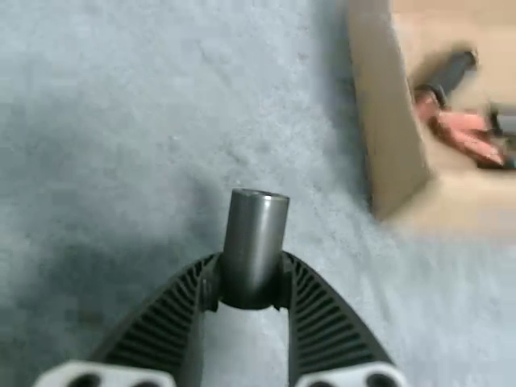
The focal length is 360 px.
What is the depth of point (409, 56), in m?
0.222
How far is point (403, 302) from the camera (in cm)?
15.9
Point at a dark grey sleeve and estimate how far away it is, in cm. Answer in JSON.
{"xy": [254, 243], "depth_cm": 11.5}
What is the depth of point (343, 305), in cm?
9.7
